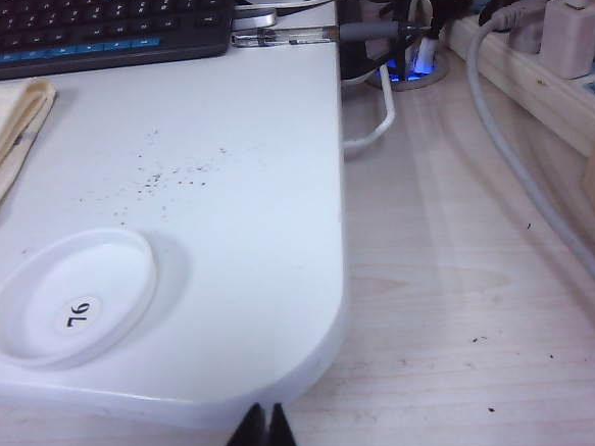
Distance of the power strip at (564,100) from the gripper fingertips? approx 290 mm
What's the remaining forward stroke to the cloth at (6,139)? Estimated 201 mm.
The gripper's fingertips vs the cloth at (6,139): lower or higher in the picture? The gripper's fingertips are lower in the picture.
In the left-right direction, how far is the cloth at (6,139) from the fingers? Probably 179 mm to the left.
